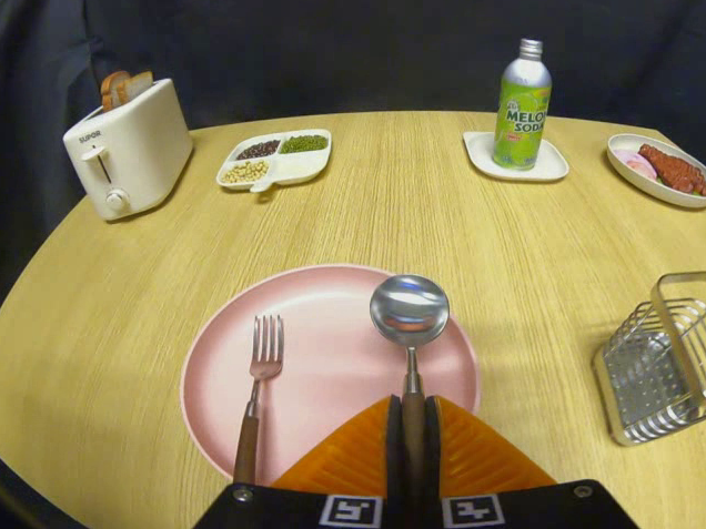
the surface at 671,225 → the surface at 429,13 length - 57.0 cm
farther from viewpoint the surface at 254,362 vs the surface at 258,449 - the surface at 254,362
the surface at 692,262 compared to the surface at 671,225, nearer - the surface at 692,262
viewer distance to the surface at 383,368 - 23.2 cm
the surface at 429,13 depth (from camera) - 49.8 cm
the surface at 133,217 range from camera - 41.7 cm
